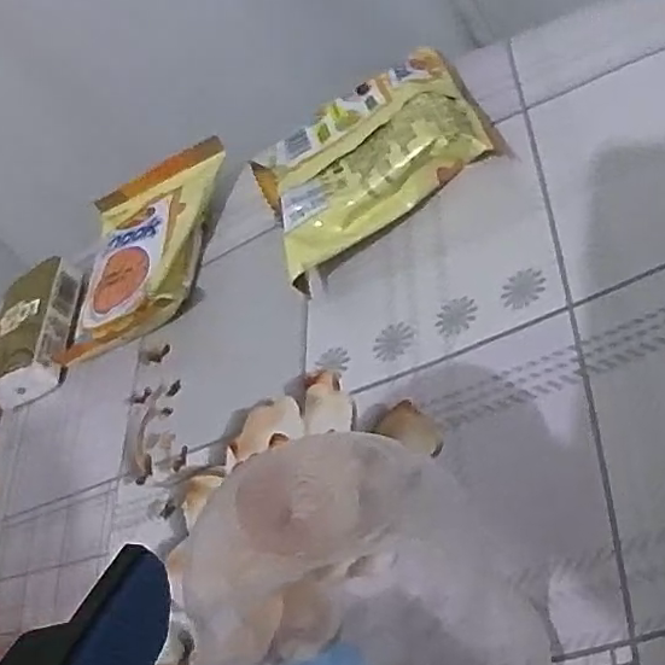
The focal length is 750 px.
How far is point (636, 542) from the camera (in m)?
0.17
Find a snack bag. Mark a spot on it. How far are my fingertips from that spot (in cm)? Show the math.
Where the fingertips would meet: pixel (442, 564), depth ≈ 12.9 cm
Snack bag: pixel (408, 129), depth ≈ 26.3 cm
Ahead = object depth − fingertip depth = 26.3 − 12.9 = 13.4 cm
Right of the fingertips ≈ -1.1 cm
Down from the fingertips ≈ -12.0 cm
Total distance = √(ahead² + right² + down²) = √(13.4² + (-1.1)² + (-12.0)²) = 18.0 cm
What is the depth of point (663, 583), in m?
0.17
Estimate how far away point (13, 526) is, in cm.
32.6
